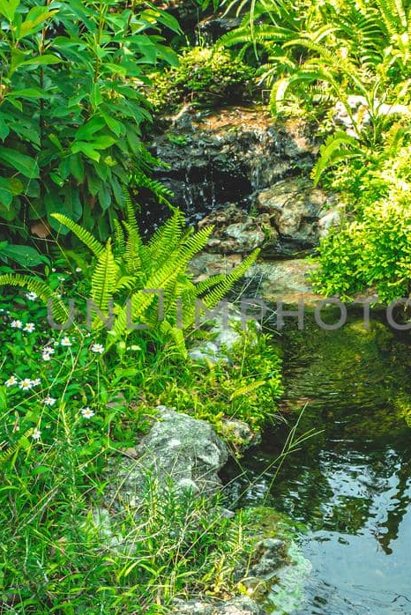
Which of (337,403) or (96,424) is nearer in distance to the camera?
(96,424)

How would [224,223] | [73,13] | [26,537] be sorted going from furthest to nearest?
1. [224,223]
2. [73,13]
3. [26,537]

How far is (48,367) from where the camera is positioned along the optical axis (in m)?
4.26

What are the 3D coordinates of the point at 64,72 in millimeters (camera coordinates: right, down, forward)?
(-712, -1195, 4847)

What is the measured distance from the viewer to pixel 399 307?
18.2 feet

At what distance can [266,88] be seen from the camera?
7587 millimetres

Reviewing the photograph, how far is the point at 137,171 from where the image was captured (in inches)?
230

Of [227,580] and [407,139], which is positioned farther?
[407,139]

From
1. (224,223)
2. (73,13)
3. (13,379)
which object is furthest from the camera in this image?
(224,223)

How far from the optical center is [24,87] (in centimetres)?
451

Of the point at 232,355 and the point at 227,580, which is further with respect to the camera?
the point at 232,355

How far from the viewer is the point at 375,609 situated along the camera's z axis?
11.9 feet

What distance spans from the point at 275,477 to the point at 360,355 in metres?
1.14

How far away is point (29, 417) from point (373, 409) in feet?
6.19

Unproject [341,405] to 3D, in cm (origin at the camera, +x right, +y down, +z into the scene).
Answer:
(71, 51, 488)

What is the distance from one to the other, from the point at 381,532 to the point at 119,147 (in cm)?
240

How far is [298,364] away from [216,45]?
3522 mm

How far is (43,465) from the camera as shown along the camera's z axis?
11.5 feet

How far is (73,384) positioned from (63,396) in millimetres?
189

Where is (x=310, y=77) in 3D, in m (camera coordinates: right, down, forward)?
(0.76, -1.66, 6.83)

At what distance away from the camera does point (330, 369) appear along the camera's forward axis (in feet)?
17.1

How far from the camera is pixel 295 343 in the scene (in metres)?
5.48

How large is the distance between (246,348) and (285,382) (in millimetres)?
316
